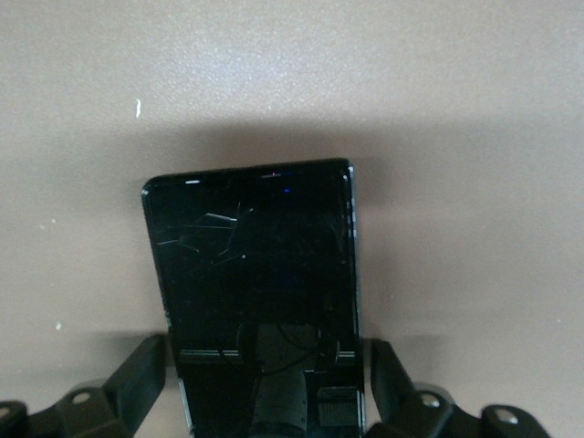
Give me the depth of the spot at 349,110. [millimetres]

119 millimeters

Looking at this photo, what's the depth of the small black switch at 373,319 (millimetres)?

not in frame

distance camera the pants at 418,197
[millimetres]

can't see any pants

